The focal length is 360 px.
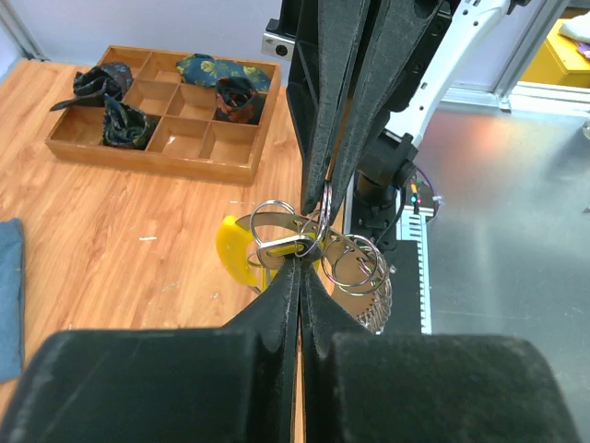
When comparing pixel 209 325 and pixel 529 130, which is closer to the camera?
pixel 209 325

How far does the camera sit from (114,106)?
57.9cm

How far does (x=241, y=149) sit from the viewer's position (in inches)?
25.24

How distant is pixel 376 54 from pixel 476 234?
0.519 meters

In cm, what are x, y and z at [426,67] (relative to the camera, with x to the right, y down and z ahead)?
(5.8, -7.2, 16.4)

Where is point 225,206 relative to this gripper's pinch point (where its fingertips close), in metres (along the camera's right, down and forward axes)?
(-0.121, -0.048, 0.435)

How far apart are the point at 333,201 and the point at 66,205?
0.594 meters

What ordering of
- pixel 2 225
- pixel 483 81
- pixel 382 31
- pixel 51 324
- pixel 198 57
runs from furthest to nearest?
pixel 483 81, pixel 198 57, pixel 2 225, pixel 51 324, pixel 382 31

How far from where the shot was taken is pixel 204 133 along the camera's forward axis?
0.636 meters

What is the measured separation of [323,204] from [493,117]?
0.716m

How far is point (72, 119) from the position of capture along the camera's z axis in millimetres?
630

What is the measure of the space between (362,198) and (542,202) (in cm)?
31.5

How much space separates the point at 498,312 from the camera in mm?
505

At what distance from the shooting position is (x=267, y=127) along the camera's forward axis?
2.166ft

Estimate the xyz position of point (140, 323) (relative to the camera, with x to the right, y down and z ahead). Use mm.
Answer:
(-217, 134, 486)

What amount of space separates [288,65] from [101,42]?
406 mm

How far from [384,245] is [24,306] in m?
0.518

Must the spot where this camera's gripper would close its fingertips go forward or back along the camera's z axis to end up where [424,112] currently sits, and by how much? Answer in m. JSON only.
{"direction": "forward", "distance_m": 0.295}

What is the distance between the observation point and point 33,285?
509 millimetres

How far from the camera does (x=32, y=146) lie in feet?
2.099

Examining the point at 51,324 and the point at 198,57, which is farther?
the point at 198,57

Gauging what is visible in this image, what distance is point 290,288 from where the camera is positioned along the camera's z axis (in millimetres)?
110

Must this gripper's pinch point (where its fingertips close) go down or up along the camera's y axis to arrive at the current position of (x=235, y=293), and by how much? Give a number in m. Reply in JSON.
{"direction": "down", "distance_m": 0.079}

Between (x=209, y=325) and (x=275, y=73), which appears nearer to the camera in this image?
(x=209, y=325)

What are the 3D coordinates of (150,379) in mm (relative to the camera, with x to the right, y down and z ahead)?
(-13, 14, 32)

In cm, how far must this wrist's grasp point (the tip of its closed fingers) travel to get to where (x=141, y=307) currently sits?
42.3

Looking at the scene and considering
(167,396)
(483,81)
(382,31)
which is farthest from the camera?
(483,81)
